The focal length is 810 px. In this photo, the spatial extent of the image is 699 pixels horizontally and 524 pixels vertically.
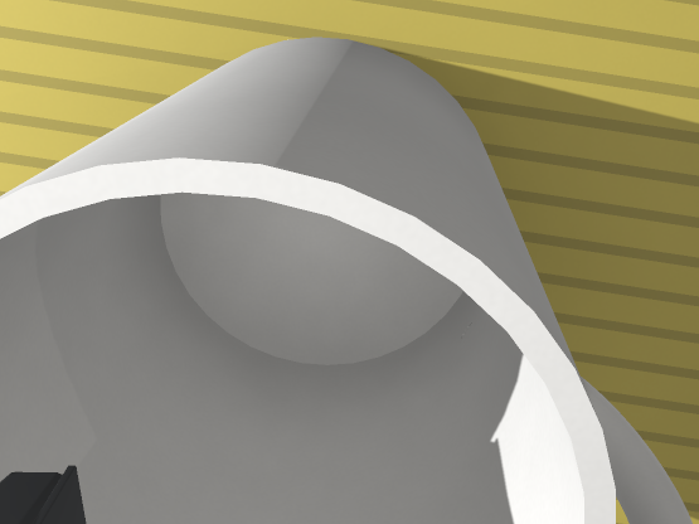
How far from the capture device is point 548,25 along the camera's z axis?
0.167 m

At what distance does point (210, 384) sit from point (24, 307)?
61mm

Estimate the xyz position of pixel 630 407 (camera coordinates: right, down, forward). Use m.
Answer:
(0.069, 0.036, 0.197)

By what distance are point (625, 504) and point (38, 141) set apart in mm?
143

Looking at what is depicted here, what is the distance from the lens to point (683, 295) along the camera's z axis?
0.611 ft

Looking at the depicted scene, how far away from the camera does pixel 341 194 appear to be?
2.68 inches

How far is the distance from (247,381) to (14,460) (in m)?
0.071

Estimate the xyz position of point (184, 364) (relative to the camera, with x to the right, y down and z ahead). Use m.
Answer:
(-0.034, 0.021, 0.170)

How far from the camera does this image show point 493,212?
0.313ft

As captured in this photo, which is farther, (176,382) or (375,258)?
(375,258)

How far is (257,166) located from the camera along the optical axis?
68mm

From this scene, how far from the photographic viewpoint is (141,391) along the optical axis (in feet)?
0.498

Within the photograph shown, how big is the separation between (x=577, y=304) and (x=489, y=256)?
0.402 feet

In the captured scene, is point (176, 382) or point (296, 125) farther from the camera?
point (176, 382)

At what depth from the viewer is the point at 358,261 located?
0.184 m

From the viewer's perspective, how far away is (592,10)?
165 mm
